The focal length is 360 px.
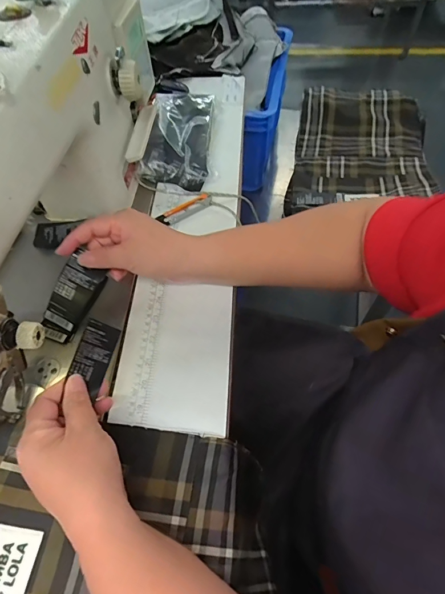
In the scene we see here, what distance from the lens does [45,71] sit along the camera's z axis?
30.7 cm

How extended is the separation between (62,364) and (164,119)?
15.17 inches

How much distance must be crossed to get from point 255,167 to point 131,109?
367 mm

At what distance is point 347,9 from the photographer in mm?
1735

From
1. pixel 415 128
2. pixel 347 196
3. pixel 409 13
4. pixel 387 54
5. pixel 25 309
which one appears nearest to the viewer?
pixel 25 309

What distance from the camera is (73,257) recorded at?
38.9cm

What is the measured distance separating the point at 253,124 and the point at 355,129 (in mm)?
213

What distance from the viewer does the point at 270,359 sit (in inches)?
20.82

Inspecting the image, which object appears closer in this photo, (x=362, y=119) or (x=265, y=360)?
(x=265, y=360)

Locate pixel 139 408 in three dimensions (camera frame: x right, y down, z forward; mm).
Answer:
(-83, 111, 363)

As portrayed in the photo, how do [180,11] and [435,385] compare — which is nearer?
[435,385]

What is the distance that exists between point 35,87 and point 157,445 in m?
0.326

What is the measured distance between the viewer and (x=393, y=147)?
28.13 inches

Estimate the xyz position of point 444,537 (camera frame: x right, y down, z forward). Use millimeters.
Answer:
(129, 140, 211)

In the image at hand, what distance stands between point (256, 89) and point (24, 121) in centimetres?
60.9

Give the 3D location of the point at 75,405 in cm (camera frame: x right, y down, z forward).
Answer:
(-12.4, 9.2, 30.7)

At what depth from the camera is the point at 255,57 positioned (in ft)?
2.442

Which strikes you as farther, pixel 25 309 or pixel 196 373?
pixel 25 309

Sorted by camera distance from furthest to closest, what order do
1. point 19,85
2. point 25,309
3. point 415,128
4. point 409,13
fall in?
1. point 409,13
2. point 415,128
3. point 25,309
4. point 19,85

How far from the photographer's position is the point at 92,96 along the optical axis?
1.249 ft

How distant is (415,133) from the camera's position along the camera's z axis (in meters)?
0.738

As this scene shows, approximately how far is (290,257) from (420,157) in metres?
0.494

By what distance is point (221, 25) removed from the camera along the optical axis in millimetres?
741
